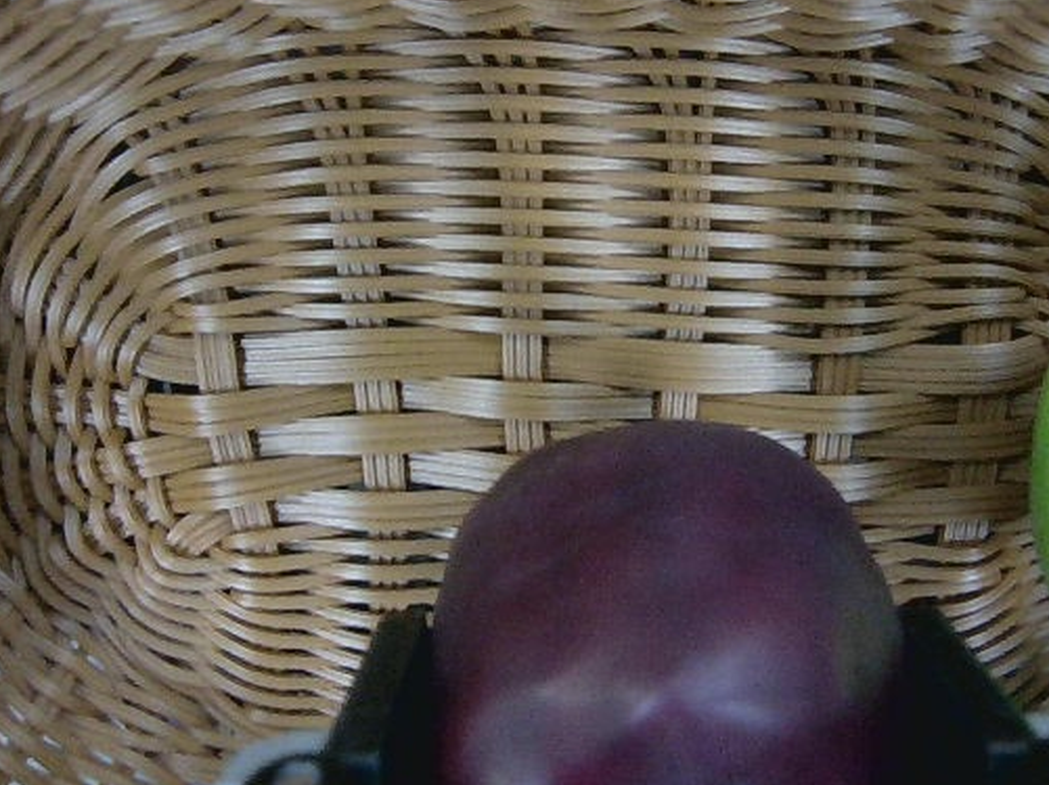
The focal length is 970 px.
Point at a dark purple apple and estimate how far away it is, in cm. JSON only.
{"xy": [671, 626], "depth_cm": 12.3}
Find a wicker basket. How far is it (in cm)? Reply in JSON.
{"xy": [373, 149], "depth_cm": 19.1}
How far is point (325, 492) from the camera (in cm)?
20.6
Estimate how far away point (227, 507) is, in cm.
20.5
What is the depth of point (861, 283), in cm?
20.3
